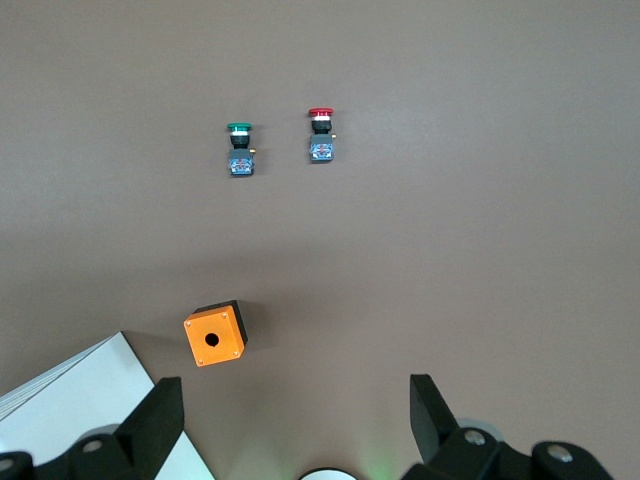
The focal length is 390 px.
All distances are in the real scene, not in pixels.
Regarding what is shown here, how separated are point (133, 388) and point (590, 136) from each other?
0.834 m

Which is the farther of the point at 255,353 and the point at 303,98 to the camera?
the point at 255,353

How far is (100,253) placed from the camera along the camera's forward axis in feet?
2.120

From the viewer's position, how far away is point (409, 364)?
0.672 meters

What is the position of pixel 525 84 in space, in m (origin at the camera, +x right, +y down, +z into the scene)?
(0.314, -0.243, 0.593)

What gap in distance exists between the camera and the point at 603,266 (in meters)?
0.638

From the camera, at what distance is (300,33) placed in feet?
1.923

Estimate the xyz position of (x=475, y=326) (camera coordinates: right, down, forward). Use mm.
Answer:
(261, 145, 658)

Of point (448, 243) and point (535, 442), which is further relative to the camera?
point (535, 442)

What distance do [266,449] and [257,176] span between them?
19.37 inches

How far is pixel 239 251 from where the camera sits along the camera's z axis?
0.643 meters

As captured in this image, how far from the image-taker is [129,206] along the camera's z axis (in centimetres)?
63.3

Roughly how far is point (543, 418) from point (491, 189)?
424mm

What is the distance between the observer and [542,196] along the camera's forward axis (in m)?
0.621

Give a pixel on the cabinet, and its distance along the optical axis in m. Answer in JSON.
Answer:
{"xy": [71, 400], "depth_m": 0.495}

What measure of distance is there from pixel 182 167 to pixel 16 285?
1.174 ft

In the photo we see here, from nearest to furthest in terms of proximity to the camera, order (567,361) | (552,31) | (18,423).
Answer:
(18,423)
(552,31)
(567,361)

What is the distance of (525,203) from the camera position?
623 millimetres
